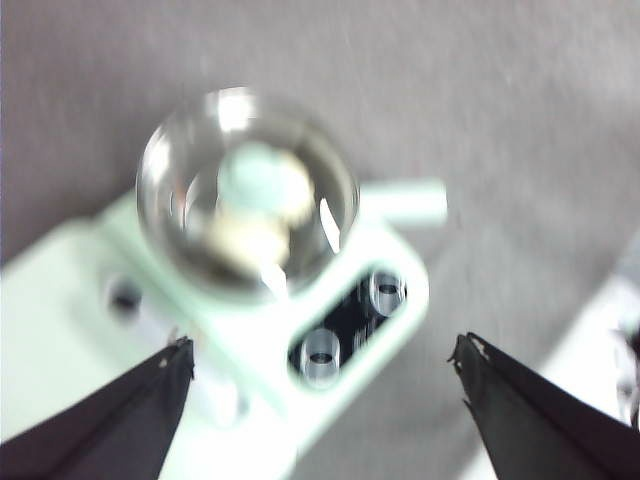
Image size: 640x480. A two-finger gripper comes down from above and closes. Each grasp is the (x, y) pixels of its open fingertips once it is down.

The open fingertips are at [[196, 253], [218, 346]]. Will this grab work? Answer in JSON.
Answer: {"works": false, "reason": "misses"}

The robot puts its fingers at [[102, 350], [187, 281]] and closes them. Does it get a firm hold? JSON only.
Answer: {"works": false, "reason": "blocked"}

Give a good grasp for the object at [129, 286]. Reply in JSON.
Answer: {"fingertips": [[110, 272], [189, 347]]}

